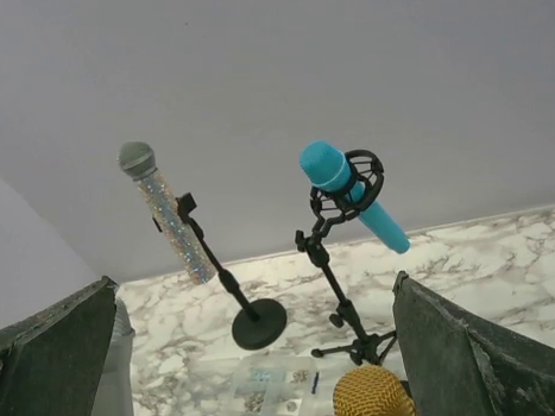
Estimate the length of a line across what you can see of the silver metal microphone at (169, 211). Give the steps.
Actual span ≈ 23.2 cm
Edge pixels: (126, 143), (211, 277)
Span in the image = √((211 - 126)² + (277 - 143)²) = 159 px
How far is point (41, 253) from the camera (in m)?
1.057
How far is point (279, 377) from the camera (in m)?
0.771
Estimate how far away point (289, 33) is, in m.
0.690
